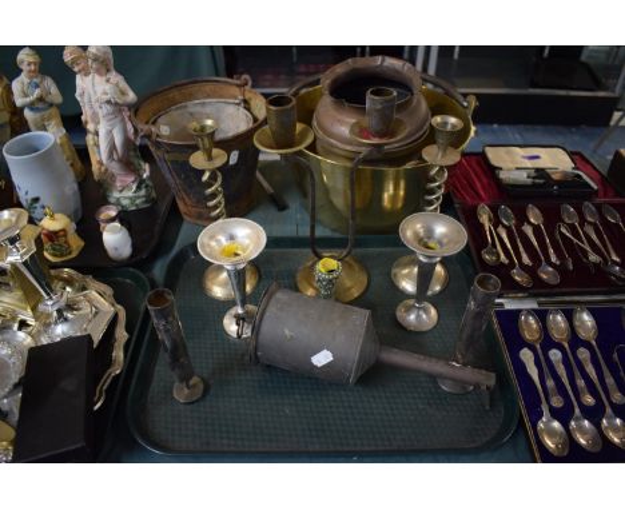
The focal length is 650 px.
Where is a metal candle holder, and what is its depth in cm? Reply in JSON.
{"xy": [305, 135], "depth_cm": 80.1}
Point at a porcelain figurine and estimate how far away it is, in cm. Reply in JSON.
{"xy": [116, 132], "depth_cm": 93.0}
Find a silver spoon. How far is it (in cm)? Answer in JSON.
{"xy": [546, 421], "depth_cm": 73.6}
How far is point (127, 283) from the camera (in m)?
0.907
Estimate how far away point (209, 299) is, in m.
0.889
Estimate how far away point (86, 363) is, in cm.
73.4
